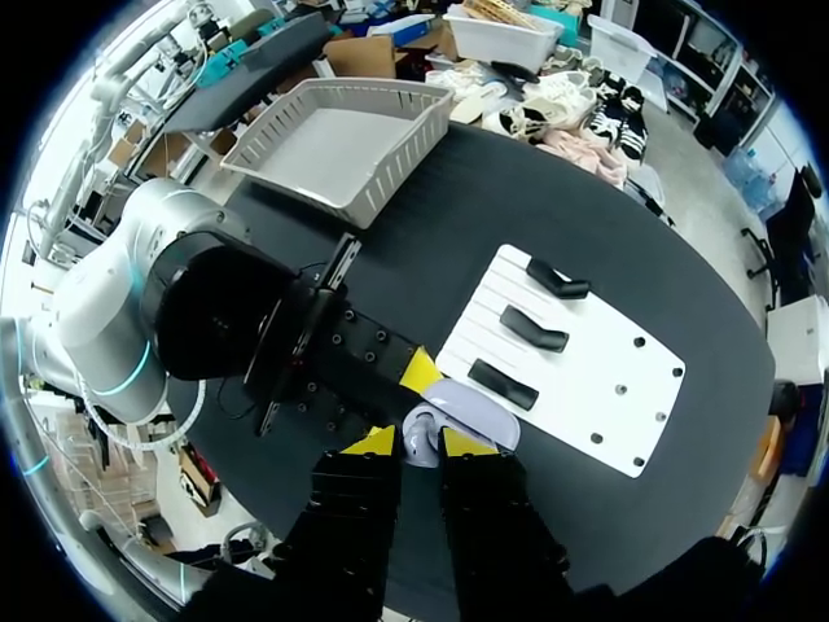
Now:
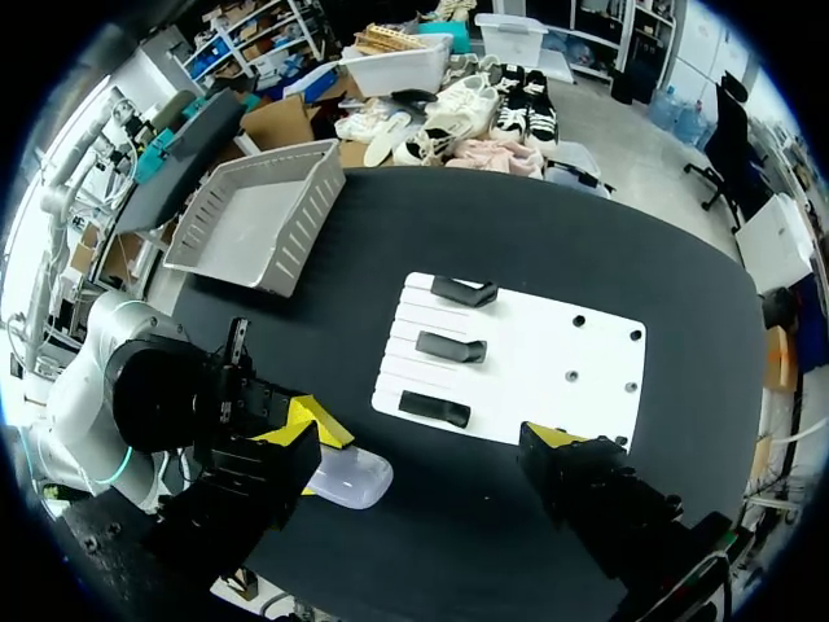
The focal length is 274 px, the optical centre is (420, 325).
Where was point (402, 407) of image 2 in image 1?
[471, 374]
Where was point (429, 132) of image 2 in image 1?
[526, 111]
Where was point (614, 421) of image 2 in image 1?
[639, 443]
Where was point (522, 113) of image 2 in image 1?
[616, 124]
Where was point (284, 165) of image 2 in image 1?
[383, 96]
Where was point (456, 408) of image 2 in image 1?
[524, 390]
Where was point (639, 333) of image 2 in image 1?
[680, 371]
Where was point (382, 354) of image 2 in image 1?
[459, 316]
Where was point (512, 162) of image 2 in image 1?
[599, 168]
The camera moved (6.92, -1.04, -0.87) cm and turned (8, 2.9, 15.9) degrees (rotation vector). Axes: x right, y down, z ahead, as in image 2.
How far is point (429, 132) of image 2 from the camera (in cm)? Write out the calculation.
Match in image 1: (526, 111)
Lens distortion: too large to triangulate
Estimated depth ≈ 58.2 cm
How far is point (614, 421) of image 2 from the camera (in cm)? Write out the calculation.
Match in image 1: (639, 443)
Lens distortion: too large to triangulate
Estimated depth ≈ 23.0 cm
